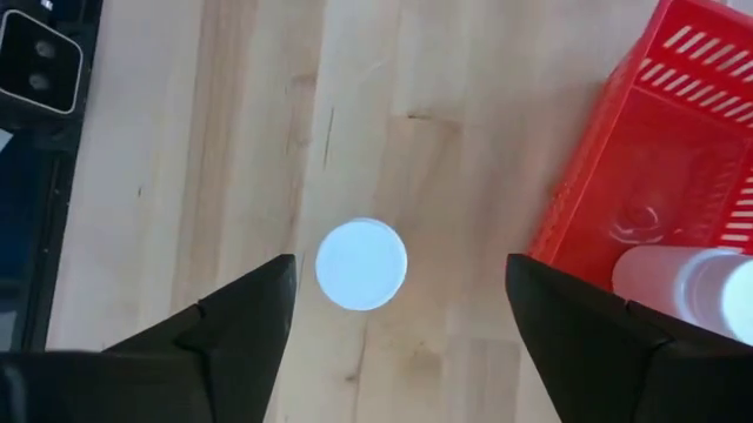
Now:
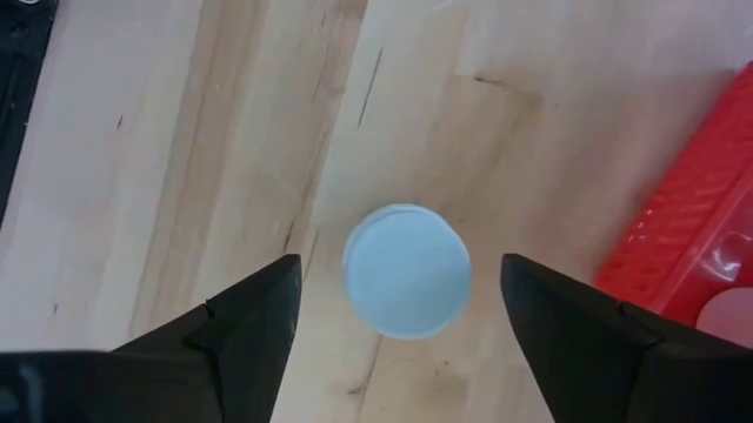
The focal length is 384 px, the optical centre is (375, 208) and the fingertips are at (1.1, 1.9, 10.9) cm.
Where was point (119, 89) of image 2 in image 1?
[136, 166]
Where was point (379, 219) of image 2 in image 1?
[338, 230]
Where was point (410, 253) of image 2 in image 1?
[362, 251]
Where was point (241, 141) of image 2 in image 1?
[235, 192]
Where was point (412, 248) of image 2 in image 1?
[362, 247]
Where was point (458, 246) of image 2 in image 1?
[398, 245]
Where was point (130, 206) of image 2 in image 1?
[154, 256]
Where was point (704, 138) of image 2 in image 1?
[589, 133]
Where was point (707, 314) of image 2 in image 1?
[617, 271]
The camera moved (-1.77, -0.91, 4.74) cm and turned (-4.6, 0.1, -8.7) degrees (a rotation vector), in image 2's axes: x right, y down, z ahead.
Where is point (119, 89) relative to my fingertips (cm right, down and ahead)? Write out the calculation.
In image 1: (136, 166)
Lens distortion: small
With the camera's turn undone = (136, 166) rotated by (4.6, -0.1, 8.7) degrees = (143, 98)
Shift in x = 143 - 119 = 24 px
Pixels from centre = 143 - 375 = -232 px
Depth = (focal length × move right - pixels from centre × move ahead) / shift = (384 × (-1.77) - (-232) × 4.74) / 24 = (-679.68 - (-1099.68)) / 24 = 420 / 24 = 17.5 cm
Right of the camera ≈ -11.8 cm
Down from the camera ≈ -5.5 cm
From the fingertips = (right, down, depth) - fingertips = (-11.8, -5.5, 17.5) - (1.1, 1.9, 10.9) = (-12.9, -7.4, 6.6) cm
Is that point where the fingertips would close? no
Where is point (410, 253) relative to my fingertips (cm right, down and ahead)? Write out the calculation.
In image 1: (362, 251)
Lens distortion: small
With the camera's turn undone = (362, 251) rotated by (4.6, -0.1, 8.7) degrees = (357, 218)
Shift in x = 357 - 410 = -53 px
Pixels from centre = 357 - 375 = -18 px
Depth = (focal length × move right - pixels from centre × move ahead) / shift = (384 × (-1.77) - (-18) × 4.74) / (-53) = (-679.68 - (-85.32)) / (-53) = -594.36 / (-53) = 11.2 cm
Right of the camera = (x - centre x) × depth / focal length = (410 - 375) × 11.2 / 384 = 1.0 cm
Down from the camera = (y - centre y) × depth / focal length = (253 - 208) × 11.2 / 384 = 1.3 cm
From the fingertips = (right, down, depth) - fingertips = (1.0, 1.3, 11.2) - (1.1, 1.9, 10.9) = (-0.1, -0.6, 0.3) cm
Is that point where the fingertips would close? yes
